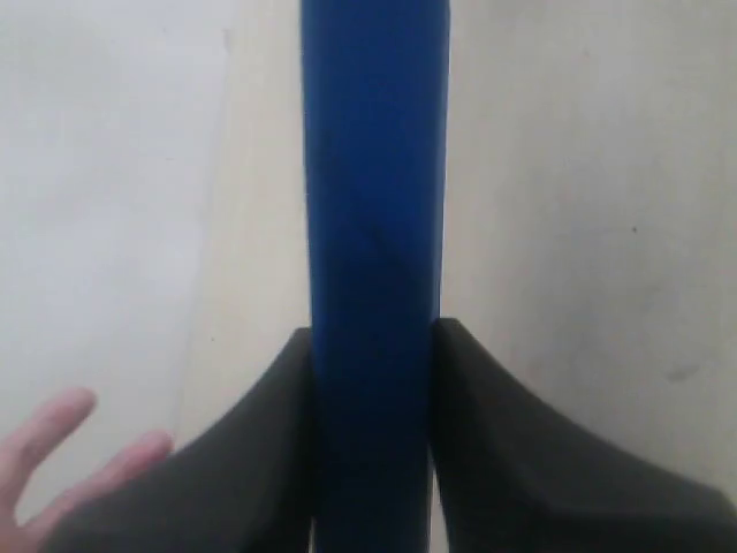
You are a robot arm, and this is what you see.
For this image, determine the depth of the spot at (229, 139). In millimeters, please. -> around 581 mm
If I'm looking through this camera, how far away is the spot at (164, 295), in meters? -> around 0.55 m
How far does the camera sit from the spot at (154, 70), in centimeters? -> around 53 cm
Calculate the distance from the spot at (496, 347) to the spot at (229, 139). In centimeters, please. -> around 39 cm
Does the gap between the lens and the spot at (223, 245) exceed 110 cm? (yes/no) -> no
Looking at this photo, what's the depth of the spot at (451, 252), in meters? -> around 0.33 m
